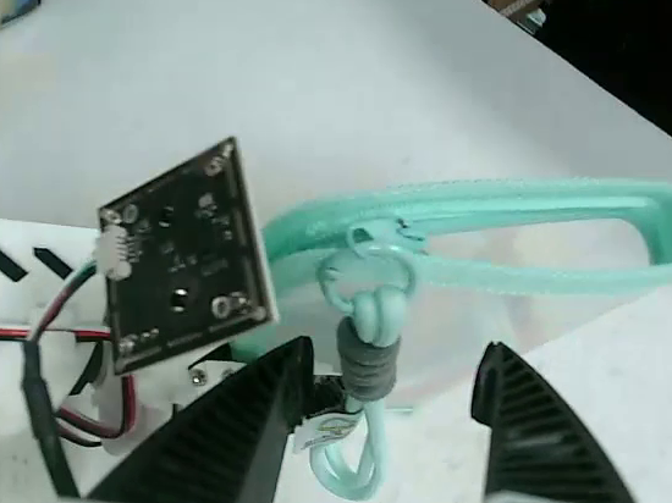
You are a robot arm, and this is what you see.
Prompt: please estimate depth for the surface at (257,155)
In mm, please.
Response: It's roughly 405 millimeters from the lens.

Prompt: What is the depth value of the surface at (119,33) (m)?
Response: That's 0.452 meters.

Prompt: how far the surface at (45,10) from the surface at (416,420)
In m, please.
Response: It's about 0.431 meters.

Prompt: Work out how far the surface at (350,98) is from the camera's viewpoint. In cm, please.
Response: Around 43.8 centimeters.

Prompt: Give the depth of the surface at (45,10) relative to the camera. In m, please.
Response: About 0.458 meters from the camera.

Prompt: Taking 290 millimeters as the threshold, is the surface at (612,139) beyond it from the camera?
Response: Yes

